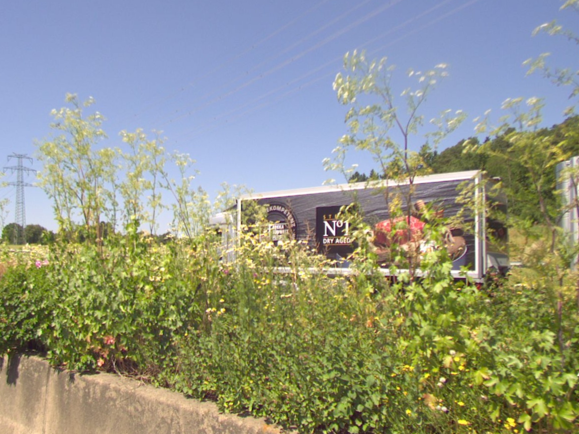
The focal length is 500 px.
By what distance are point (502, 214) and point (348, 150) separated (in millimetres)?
996

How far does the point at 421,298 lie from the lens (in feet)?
9.30

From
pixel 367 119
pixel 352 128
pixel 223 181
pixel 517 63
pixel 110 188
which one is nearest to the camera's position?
pixel 517 63

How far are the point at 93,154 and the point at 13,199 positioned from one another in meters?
1.11

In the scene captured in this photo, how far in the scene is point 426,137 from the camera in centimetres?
258

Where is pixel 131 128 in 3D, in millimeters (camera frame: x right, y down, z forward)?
(-1122, -617, 3437)

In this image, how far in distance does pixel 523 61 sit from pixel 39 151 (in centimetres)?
322

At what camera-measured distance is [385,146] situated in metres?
2.55

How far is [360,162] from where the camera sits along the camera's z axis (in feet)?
9.38

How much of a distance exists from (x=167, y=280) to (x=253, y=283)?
0.51 meters

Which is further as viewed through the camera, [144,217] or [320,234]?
[144,217]

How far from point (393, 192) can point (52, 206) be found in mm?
2204

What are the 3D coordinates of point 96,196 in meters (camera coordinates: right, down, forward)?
(-1.30, -0.14, 3.21)

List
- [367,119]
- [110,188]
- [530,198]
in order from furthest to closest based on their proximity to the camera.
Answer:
1. [110,188]
2. [367,119]
3. [530,198]

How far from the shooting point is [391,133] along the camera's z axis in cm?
247

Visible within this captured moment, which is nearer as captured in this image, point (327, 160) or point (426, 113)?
point (426, 113)

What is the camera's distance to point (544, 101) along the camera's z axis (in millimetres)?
1779

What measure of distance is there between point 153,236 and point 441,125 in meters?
1.76

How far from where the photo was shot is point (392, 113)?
249 centimetres

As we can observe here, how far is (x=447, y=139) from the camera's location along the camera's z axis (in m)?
2.66

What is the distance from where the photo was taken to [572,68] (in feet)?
7.21

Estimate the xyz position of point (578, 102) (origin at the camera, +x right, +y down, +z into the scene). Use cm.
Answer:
(95, -37, 187)

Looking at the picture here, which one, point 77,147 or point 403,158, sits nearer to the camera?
point 403,158
